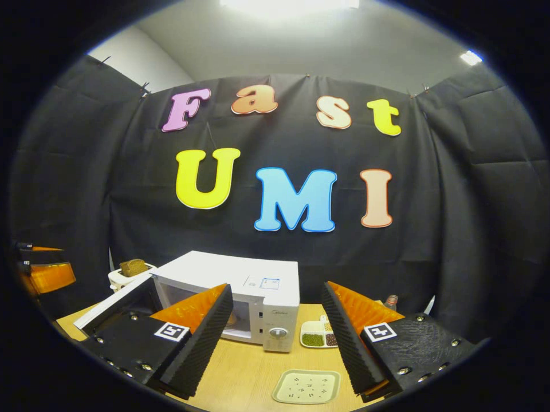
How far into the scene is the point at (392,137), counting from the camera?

28.0 in

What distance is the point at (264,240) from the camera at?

29.5 in

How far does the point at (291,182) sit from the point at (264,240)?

11.5 in

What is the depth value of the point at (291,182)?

29.3 in

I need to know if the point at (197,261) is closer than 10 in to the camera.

no

